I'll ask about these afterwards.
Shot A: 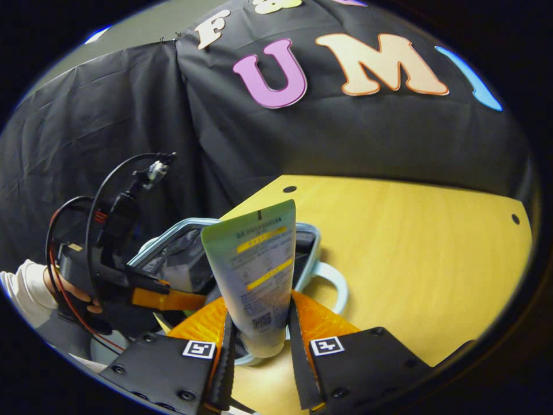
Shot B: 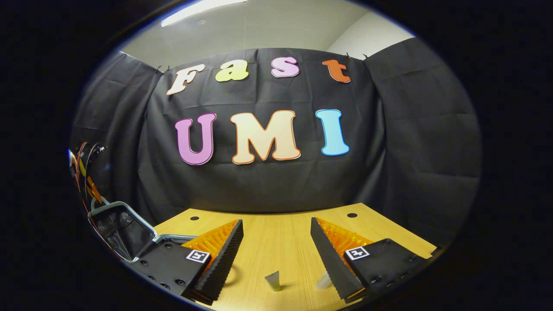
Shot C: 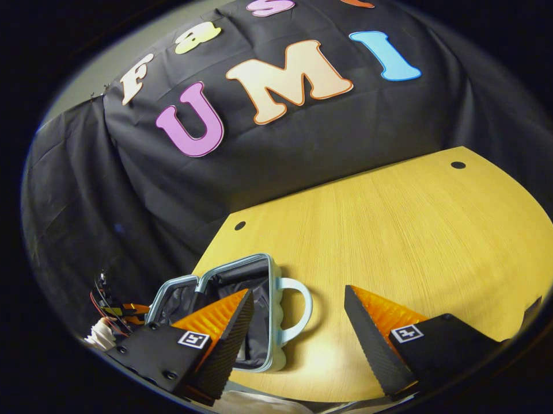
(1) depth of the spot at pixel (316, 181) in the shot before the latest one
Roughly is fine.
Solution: 74 centimeters.
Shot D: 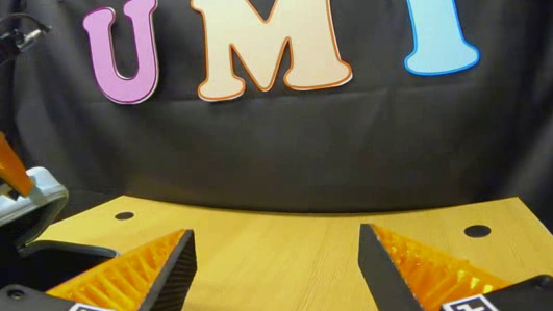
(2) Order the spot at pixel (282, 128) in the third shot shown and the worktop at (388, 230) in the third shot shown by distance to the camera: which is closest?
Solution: The worktop at (388, 230) in the third shot shown.
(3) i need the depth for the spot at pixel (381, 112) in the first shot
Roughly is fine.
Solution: 44 centimeters.
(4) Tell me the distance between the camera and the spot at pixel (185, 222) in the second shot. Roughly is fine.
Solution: 55 centimeters.
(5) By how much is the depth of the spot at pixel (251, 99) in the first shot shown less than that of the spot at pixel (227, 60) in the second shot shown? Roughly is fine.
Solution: 12 centimeters.
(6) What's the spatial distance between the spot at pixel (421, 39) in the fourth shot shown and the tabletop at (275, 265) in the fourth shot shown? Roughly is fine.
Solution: 62 centimeters.
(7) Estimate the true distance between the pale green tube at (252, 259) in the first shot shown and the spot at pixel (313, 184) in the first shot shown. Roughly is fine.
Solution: 65 centimeters.
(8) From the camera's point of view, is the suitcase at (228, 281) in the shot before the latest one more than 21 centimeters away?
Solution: Yes.
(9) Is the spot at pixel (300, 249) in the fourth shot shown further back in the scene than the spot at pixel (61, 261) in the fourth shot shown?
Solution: Yes.
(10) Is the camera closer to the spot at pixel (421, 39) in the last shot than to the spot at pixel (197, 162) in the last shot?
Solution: Yes.
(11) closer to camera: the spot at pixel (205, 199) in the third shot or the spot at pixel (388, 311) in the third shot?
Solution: The spot at pixel (388, 311) in the third shot.
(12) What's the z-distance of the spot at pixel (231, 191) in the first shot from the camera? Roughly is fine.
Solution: 101 centimeters.
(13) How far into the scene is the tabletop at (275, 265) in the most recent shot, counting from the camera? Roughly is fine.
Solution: 63 centimeters.
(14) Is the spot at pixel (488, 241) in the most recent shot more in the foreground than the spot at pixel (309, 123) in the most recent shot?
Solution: Yes.
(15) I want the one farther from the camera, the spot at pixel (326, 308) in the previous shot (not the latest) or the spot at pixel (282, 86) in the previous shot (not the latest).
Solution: The spot at pixel (282, 86) in the previous shot (not the latest).
